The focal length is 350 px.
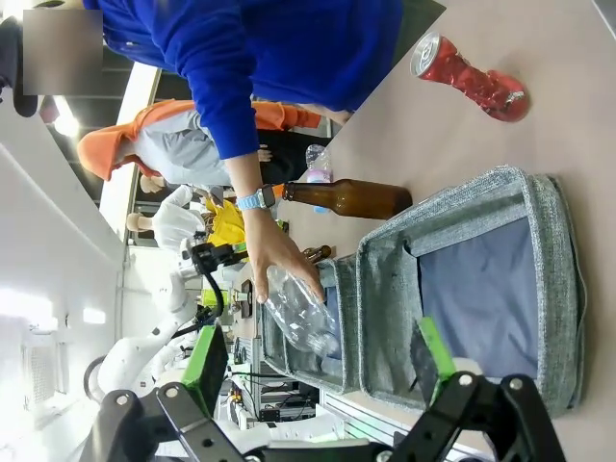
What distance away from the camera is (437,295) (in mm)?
426

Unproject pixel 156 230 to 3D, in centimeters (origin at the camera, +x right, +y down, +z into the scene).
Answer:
(-115.2, -5.6, 246.2)

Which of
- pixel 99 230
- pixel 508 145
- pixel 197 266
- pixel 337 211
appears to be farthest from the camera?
pixel 99 230

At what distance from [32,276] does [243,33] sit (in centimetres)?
280.5

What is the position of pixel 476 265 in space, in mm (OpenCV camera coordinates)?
(190, 31, 364)

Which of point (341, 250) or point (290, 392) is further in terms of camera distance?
point (290, 392)

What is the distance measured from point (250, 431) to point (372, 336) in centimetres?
69.5

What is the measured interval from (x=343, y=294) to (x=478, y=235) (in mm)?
231

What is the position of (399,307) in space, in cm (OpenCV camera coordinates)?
(12.9, 9.9, 48.0)

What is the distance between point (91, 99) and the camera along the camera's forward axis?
3.974 m

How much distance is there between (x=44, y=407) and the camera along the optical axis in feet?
6.726

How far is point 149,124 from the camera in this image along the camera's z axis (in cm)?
120.9

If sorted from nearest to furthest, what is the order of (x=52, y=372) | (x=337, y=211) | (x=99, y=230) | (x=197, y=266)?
(x=337, y=211) < (x=197, y=266) < (x=52, y=372) < (x=99, y=230)

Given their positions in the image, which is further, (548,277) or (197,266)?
(197,266)

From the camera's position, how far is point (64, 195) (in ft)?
9.296

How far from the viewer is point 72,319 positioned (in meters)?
2.990

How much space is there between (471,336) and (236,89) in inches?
17.96

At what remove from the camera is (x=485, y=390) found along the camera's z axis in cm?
9.5

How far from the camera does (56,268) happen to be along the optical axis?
8.724 feet

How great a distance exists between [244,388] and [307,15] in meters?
2.293

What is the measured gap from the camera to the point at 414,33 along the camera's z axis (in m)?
0.574

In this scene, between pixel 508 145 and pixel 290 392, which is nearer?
pixel 508 145

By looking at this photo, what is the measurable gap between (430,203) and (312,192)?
188mm
